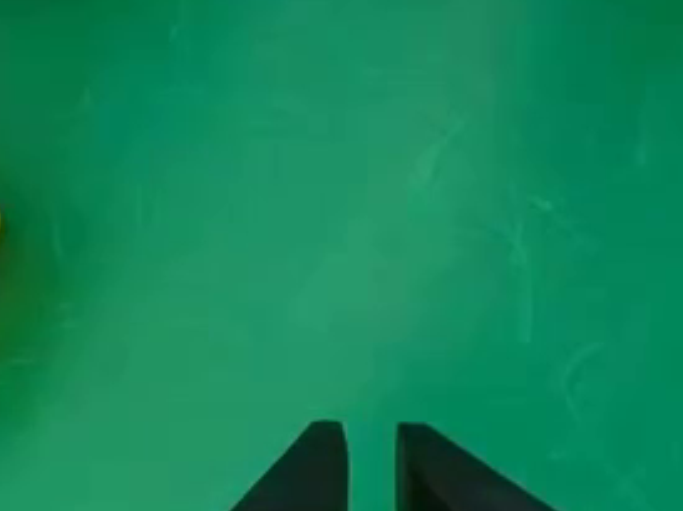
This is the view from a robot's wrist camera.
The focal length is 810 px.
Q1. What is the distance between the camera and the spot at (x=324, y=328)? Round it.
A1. It's about 29 centimeters away.

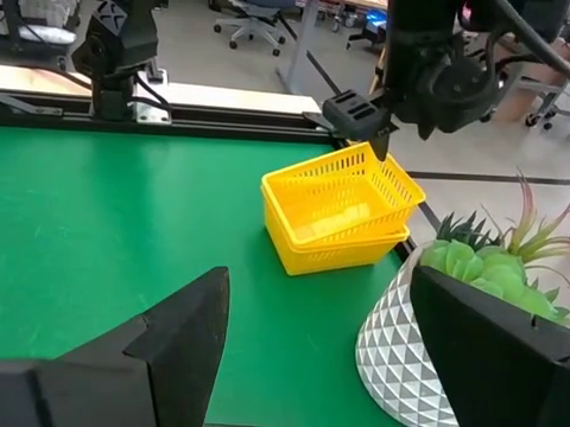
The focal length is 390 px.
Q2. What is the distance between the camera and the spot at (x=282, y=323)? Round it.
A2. It's about 39 centimeters away.

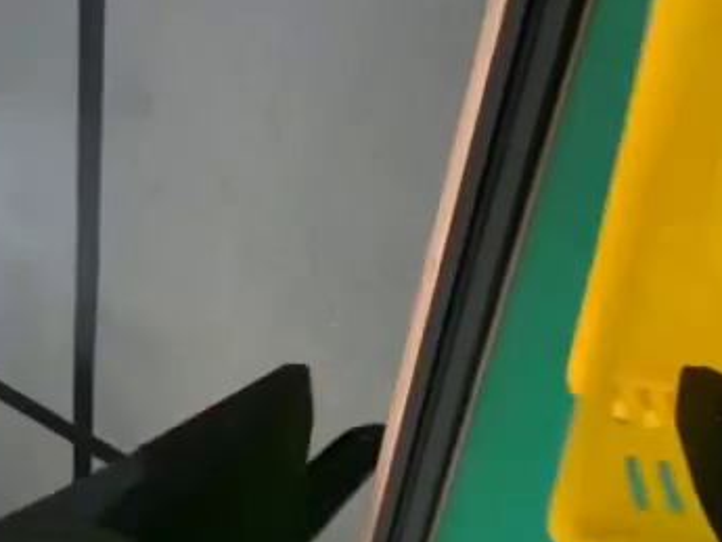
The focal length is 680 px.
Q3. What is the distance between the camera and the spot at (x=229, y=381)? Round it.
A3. It's about 161 centimeters away.

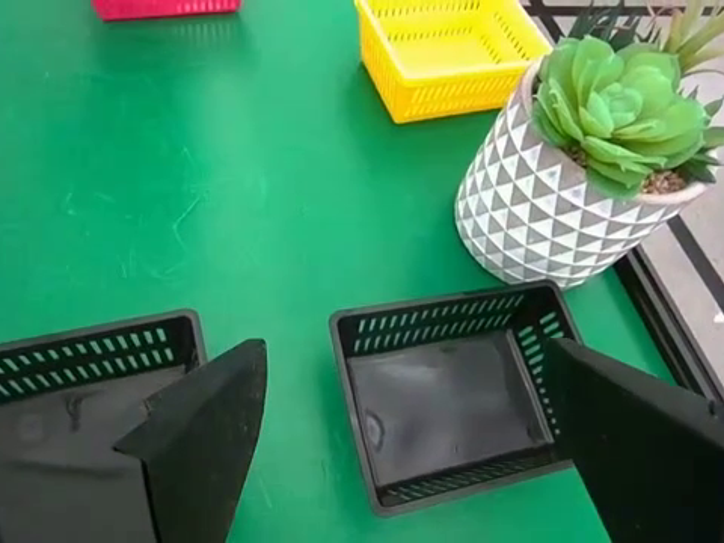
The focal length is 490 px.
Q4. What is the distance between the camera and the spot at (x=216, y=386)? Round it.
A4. It's about 8 centimeters away.

